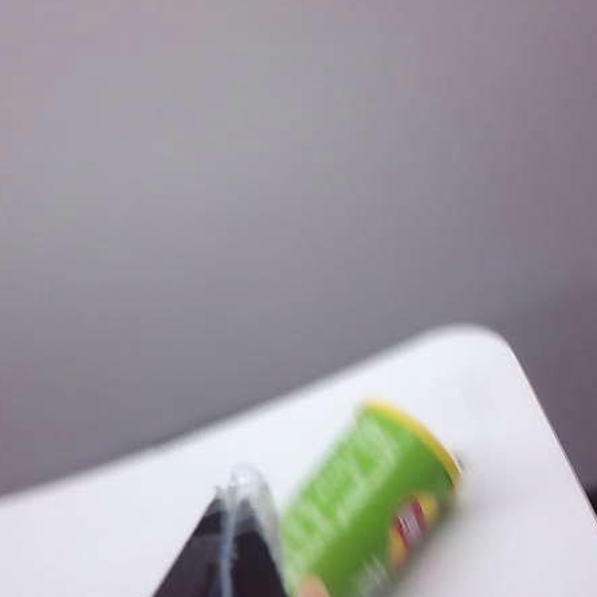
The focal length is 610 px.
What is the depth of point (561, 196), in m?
0.737
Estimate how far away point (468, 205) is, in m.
0.752
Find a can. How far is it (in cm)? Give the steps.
Position in the image: (364, 511)
Edges: (310, 476), (411, 552)
Size in the image = √((411 − 310)² + (552 − 476)²) = 126 px
True size ≈ 6.7 cm
Depth = focal length × true size ÷ size in the image = 610 × 6.7 ÷ 126 = 32.4 cm
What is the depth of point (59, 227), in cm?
80.3
